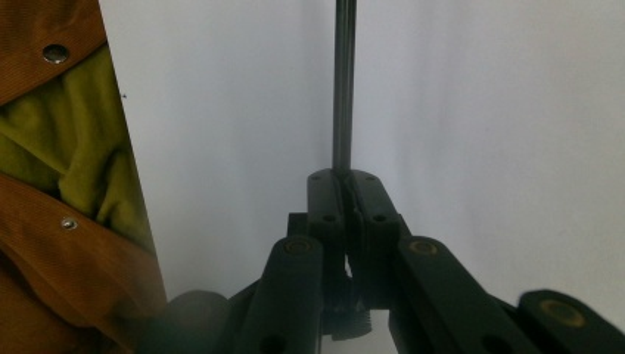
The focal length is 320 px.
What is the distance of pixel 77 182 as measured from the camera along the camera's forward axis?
0.218 m

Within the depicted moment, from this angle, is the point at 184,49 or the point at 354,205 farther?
the point at 184,49

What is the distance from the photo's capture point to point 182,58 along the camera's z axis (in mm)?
165

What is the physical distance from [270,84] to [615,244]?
18.4 cm

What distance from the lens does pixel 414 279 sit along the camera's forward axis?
6.1 centimetres

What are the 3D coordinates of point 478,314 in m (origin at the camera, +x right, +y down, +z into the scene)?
(0.027, 0.022, 0.051)

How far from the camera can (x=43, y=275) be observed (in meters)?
0.228

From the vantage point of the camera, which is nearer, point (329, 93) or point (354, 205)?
point (354, 205)

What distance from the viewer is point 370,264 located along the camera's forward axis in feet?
0.256

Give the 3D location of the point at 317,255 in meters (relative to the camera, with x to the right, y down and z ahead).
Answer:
(0.001, 0.017, 0.067)

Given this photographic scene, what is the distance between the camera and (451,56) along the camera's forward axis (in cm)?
14.9

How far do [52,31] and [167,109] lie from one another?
0.132 metres

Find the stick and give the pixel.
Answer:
(342, 89)

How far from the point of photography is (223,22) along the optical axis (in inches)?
6.28

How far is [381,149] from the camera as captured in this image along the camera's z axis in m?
0.160

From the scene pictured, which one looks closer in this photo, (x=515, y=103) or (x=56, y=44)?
(x=515, y=103)

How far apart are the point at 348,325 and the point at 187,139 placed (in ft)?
0.415

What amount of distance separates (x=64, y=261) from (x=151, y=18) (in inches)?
7.39
